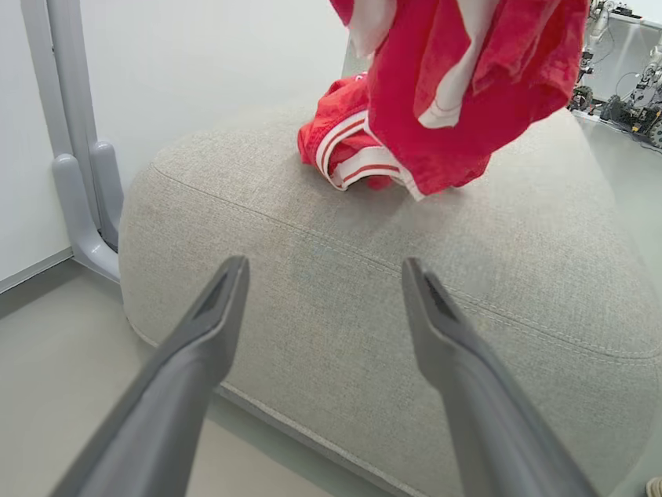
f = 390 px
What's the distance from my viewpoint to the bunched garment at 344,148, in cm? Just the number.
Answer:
32.1
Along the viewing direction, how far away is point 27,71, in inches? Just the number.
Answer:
18.2
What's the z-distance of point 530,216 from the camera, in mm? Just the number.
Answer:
364
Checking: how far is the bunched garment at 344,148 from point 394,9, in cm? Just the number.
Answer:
12.7
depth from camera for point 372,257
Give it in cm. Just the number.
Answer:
31.7
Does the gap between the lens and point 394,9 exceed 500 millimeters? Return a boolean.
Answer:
False
